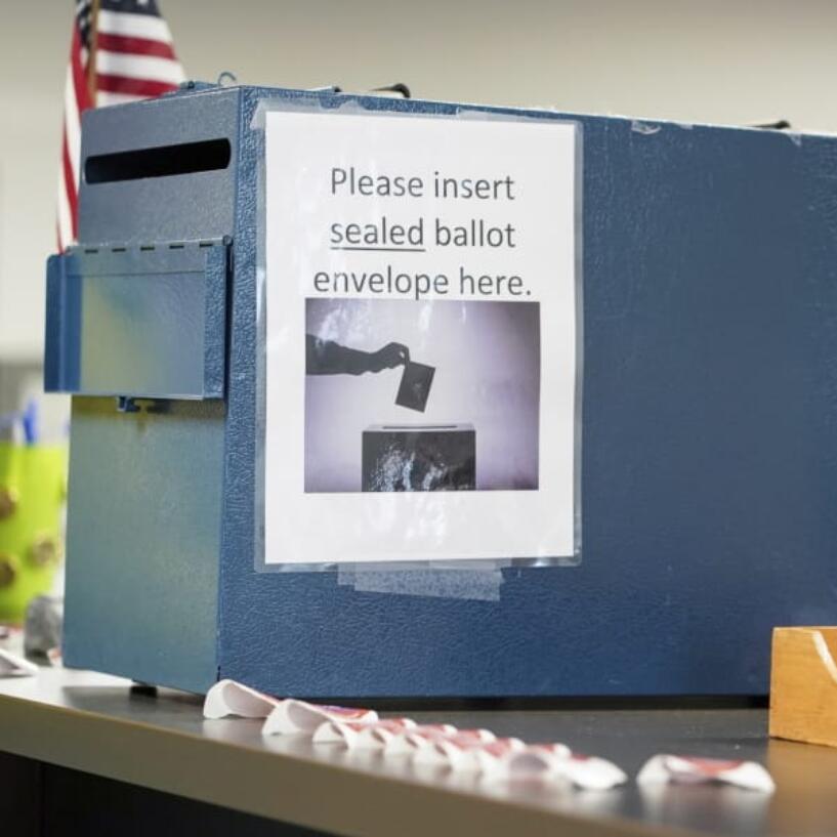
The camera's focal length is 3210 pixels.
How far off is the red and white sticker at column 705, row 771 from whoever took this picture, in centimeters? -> Close to 165.1 centimeters.
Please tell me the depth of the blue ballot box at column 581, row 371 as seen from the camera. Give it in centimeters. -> Roughly 201.2 centimeters.
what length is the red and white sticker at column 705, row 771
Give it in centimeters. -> 6.7 centimeters or so.
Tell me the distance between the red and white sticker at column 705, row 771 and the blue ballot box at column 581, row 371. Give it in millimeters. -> My estimate is 424 millimeters.
